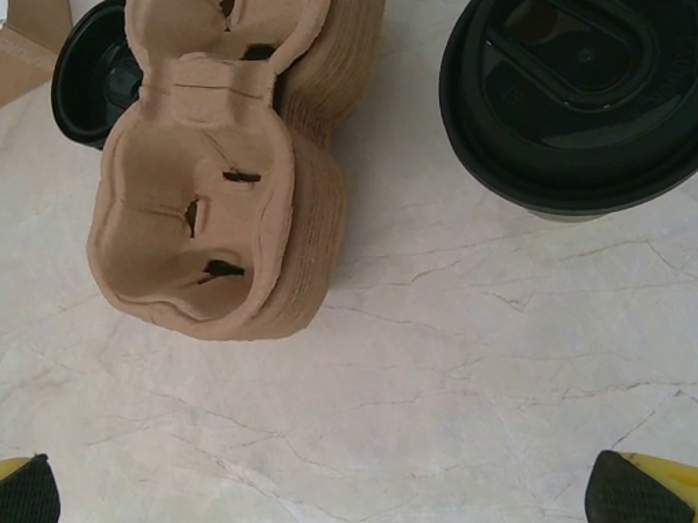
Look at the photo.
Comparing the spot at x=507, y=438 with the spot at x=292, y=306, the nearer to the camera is the spot at x=292, y=306.
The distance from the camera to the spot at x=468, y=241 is 0.289 m.
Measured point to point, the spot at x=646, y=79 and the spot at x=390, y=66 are 0.178 m apart.
